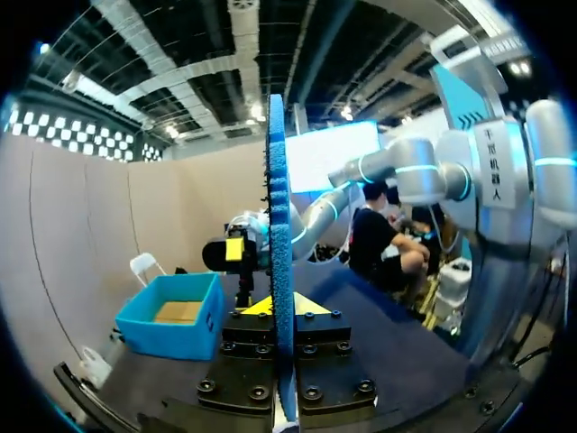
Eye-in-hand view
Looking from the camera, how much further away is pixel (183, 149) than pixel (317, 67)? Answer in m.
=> 2.74 metres
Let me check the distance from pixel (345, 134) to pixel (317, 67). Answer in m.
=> 3.62 metres
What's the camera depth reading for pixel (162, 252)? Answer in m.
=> 2.20 metres
